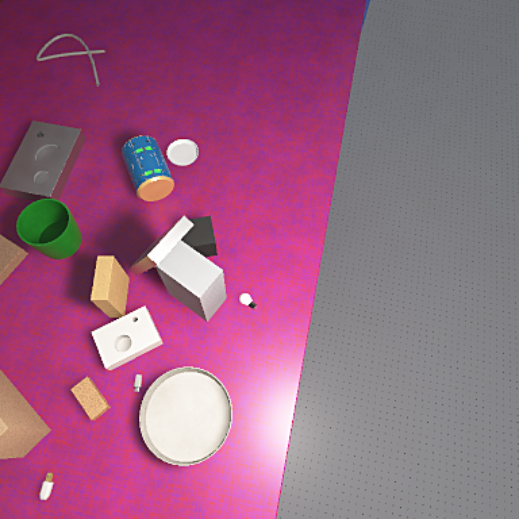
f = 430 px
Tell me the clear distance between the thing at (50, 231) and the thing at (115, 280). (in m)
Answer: About 0.09 meters
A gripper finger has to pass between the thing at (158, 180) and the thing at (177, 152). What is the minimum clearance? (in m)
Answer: About 0.02 meters
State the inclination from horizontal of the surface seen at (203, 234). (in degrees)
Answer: About 0 deg
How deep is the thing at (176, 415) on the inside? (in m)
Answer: About 0.03 meters
